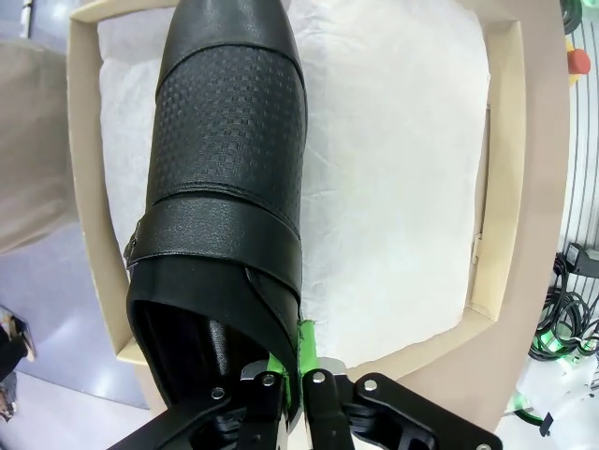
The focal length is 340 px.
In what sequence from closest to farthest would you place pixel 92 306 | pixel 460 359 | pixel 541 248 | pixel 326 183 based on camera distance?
pixel 326 183
pixel 541 248
pixel 460 359
pixel 92 306

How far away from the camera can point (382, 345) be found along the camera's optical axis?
0.977 feet

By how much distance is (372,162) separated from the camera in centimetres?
23.9

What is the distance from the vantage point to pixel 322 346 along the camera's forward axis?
0.265 m

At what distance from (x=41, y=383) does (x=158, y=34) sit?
8.698 feet

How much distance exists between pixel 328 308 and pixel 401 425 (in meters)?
0.167

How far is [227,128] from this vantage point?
115mm

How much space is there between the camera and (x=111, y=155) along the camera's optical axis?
0.276 metres

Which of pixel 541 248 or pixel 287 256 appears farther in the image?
pixel 541 248

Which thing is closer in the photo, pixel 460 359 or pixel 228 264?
pixel 228 264

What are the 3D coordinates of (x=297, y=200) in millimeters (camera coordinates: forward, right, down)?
(136, -1, -13)

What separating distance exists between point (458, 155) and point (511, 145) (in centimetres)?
7.1

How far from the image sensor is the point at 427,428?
0.082 m

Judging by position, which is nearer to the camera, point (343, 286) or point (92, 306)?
point (343, 286)

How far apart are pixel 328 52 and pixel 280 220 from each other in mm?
141

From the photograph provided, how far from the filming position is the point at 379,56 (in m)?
0.218

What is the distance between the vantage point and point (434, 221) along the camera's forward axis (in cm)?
29.6

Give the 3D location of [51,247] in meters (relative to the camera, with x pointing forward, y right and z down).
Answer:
(1.455, -1.297, 0.070)

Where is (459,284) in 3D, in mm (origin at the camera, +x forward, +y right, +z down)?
(349, 178, 56)

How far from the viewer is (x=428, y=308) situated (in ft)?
1.059

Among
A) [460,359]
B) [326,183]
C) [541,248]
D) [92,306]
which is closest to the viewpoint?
[326,183]

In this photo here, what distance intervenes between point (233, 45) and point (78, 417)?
274.5 cm

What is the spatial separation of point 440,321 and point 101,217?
36.5 cm
